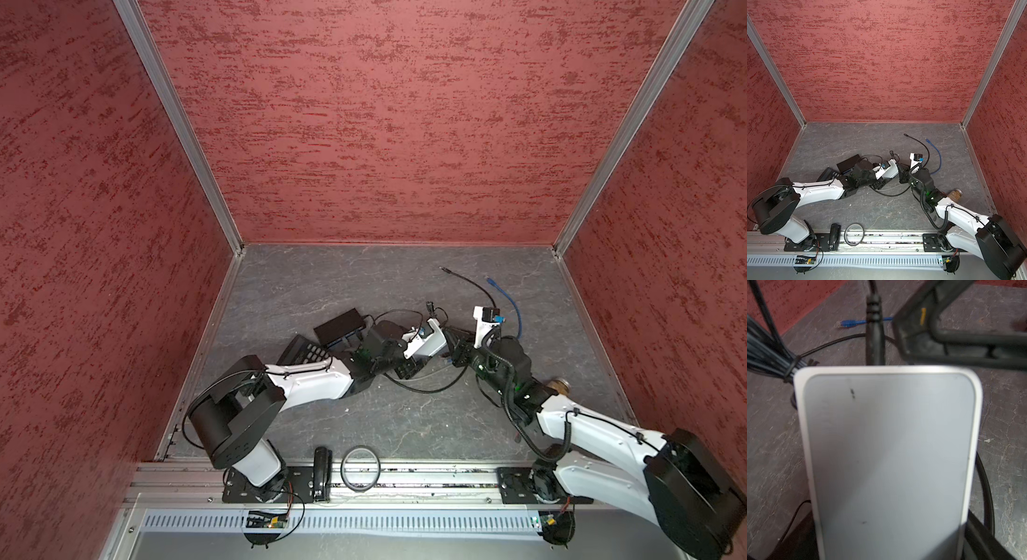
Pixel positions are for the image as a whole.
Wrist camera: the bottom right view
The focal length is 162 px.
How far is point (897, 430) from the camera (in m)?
0.063
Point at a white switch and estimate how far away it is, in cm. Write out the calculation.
Pixel: (889, 462)
Edge pixels: (805, 462), (974, 462)
Span in the image = 974 − 805 = 169 px
True span ≈ 6.9 cm
Depth = focal length × true span ÷ span in the image = 162 × 6.9 ÷ 169 = 6.6 cm
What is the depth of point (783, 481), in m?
0.223
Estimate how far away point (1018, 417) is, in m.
0.217
